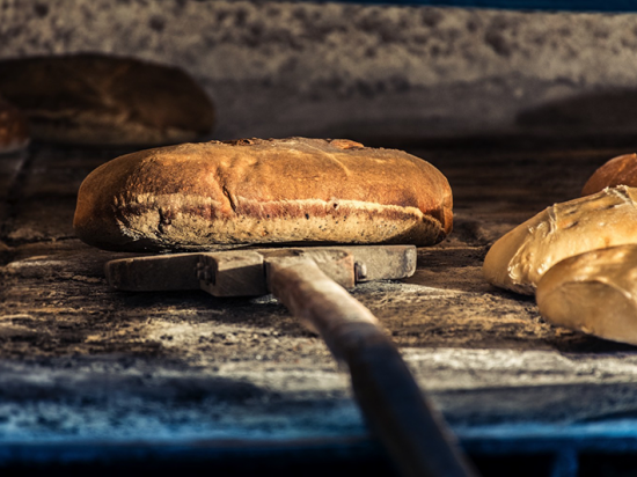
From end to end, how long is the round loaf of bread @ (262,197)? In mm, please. Approx. 300 mm
